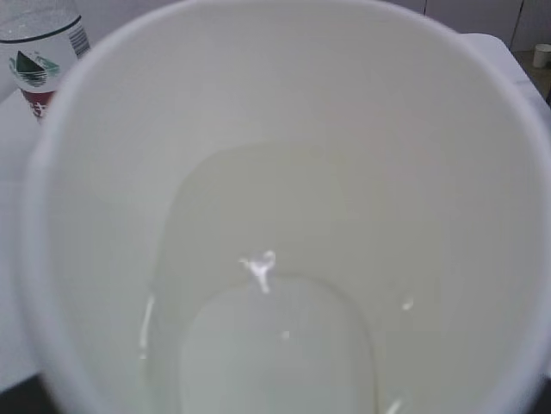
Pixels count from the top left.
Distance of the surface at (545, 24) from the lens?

Around 186.7 cm.

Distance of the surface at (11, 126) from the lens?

Around 43.9 cm.

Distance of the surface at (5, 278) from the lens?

Around 29.7 cm.

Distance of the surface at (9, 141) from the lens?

Around 42.0 cm.

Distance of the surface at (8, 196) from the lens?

Around 36.4 cm.

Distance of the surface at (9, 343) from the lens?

Around 25.8 cm.

